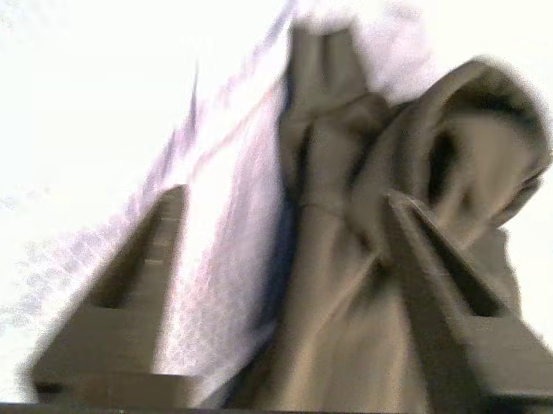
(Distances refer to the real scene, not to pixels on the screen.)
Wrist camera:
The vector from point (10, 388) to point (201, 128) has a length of 15.4 centimetres.
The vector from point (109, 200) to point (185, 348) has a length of 9.8 centimetres.
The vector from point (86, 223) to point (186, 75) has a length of 9.6 centimetres.
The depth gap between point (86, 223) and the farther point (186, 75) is 3.8 centimetres.
